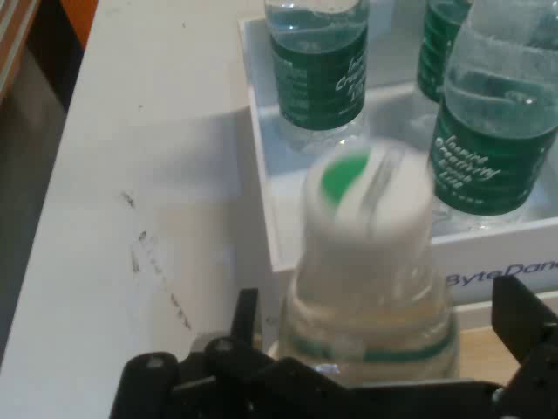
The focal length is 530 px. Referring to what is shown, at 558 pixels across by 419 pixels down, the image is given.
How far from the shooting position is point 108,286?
0.338 meters

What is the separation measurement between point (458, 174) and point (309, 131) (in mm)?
109

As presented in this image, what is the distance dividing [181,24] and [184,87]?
9.0 centimetres

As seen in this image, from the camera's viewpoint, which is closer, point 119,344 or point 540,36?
point 540,36

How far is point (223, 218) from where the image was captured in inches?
14.21

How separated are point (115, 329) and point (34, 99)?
2.168 feet

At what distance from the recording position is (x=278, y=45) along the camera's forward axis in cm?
31.3

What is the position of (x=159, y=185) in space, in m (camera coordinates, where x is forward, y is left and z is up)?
(0.384, 0.087, 0.017)

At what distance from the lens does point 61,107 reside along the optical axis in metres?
0.947

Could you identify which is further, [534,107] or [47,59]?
[47,59]

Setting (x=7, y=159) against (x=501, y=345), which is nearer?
(x=501, y=345)

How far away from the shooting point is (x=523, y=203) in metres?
0.300

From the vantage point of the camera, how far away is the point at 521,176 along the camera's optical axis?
0.274 meters

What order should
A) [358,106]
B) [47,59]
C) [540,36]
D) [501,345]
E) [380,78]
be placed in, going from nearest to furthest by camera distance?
[540,36], [501,345], [358,106], [380,78], [47,59]

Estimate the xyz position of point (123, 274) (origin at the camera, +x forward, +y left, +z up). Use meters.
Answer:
(0.342, 0.101, -0.042)

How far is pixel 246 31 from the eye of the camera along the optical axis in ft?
1.181

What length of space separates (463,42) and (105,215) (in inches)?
10.06

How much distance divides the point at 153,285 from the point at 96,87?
209 millimetres

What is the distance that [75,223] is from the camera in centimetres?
37.0

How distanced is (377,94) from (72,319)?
0.892 feet

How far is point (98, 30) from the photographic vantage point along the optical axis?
50.5 centimetres

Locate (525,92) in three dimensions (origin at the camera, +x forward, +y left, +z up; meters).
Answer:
(0.240, -0.111, 0.053)

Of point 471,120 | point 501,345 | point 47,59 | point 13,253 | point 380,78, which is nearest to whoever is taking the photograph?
point 471,120
